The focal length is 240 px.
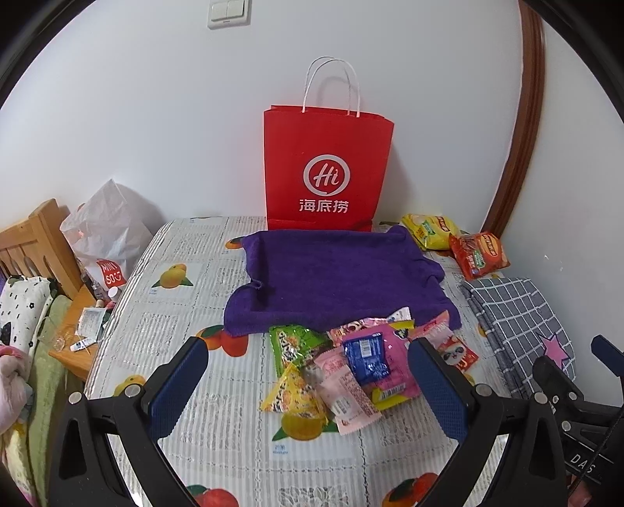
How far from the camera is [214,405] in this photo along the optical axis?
253 millimetres

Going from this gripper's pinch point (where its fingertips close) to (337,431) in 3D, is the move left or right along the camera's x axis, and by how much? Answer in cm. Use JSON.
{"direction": "right", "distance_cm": 3.6}

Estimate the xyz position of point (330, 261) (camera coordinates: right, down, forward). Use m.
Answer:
(0.044, -0.018, 0.462)

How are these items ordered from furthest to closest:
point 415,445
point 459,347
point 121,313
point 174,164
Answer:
point 174,164 > point 121,313 > point 459,347 > point 415,445

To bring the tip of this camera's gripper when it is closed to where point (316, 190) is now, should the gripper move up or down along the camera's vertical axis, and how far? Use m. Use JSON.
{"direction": "up", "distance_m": 0.185}

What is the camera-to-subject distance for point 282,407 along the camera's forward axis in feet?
0.78

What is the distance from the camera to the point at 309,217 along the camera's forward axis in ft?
1.56

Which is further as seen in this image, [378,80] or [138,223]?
[138,223]

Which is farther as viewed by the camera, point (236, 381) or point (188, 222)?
point (188, 222)

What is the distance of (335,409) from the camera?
24.6cm

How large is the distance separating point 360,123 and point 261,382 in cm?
42.6

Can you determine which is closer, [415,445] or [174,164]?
[415,445]

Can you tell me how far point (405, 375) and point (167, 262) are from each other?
0.47 m

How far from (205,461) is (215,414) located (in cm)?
6.6

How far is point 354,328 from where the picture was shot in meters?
0.32

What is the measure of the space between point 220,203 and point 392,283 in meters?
0.44

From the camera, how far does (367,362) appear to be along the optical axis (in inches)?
10.79

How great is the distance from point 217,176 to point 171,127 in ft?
0.58

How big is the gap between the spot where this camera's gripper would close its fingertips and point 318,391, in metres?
0.18

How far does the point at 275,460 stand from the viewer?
0.21m

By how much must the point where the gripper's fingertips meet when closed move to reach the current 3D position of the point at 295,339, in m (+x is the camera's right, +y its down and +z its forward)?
(-0.016, 0.051, 0.163)

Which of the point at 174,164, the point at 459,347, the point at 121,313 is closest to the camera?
the point at 459,347

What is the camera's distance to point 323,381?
273mm

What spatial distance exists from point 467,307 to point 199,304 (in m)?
0.50

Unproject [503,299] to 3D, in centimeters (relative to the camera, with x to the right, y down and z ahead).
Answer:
(41.6, 6.1, 38.4)

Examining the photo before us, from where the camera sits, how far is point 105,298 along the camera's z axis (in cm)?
49.6

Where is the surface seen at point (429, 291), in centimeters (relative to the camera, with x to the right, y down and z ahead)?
(22.3, 3.8, 40.0)
